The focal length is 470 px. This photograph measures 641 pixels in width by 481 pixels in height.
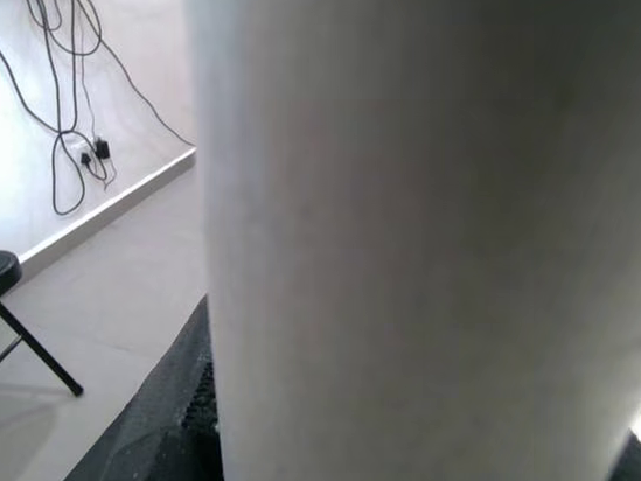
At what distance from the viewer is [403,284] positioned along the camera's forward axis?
5.5 centimetres

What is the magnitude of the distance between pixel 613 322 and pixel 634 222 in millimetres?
13

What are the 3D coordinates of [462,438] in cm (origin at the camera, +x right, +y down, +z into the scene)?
(1.8, 2.6, 6.3)

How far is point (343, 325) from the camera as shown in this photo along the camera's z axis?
58 millimetres

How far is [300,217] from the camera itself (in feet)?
0.178

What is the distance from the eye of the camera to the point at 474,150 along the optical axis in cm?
4.9

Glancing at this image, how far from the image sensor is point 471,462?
6.4cm

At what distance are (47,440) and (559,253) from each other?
3.656 ft

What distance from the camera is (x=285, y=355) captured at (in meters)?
0.061

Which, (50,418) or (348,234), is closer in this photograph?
(348,234)

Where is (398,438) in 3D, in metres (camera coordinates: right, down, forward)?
(0.010, 0.026, 0.063)

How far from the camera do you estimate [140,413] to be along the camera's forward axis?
0.066 m

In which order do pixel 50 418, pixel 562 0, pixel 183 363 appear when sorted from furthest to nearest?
pixel 50 418, pixel 183 363, pixel 562 0

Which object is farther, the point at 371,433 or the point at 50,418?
the point at 50,418

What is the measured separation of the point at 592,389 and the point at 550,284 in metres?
0.018

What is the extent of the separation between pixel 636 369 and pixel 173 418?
0.061 meters

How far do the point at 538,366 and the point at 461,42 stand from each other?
39 mm

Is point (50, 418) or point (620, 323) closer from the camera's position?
point (620, 323)

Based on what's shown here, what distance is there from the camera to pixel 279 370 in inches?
2.43

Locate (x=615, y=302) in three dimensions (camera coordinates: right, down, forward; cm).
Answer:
(3.5, 0.7, 5.7)

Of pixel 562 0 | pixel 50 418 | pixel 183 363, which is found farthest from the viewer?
pixel 50 418

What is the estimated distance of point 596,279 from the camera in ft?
0.180
